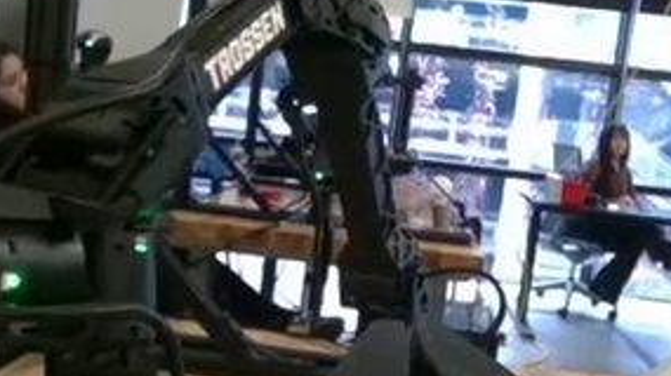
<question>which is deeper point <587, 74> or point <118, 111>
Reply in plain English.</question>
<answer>I'd go with point <587, 74>.</answer>
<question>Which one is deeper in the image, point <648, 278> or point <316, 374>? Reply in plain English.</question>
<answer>Point <648, 278> is deeper.</answer>
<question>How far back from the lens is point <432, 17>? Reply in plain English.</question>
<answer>4.30 m from the camera.</answer>
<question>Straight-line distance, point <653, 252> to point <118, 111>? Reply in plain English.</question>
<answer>It comes to 3.97 m.</answer>
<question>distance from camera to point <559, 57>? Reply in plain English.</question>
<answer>4.23 m.</answer>
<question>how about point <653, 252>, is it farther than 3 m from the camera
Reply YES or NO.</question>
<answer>YES</answer>
